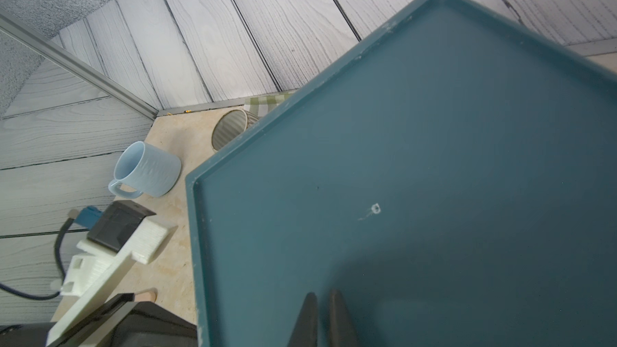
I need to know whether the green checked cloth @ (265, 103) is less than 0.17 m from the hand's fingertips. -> No
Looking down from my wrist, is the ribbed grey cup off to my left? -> Yes
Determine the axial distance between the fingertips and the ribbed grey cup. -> Approximately 0.329 m.
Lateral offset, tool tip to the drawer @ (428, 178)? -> Best guess: 0.040 m to the right.
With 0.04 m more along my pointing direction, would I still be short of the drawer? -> No
